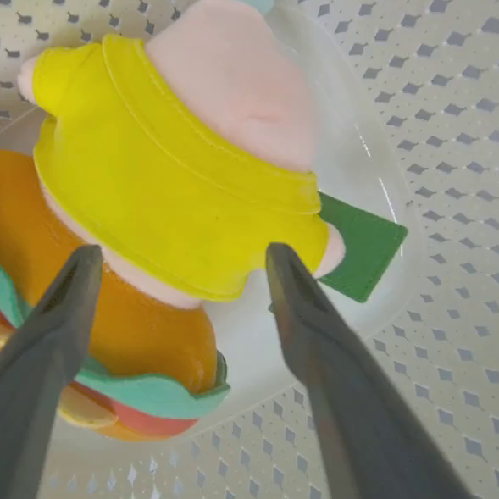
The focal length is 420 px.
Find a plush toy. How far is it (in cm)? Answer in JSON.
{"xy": [168, 177], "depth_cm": 13.7}
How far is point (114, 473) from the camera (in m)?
0.227
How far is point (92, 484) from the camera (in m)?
0.222
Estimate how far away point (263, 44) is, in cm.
14.8
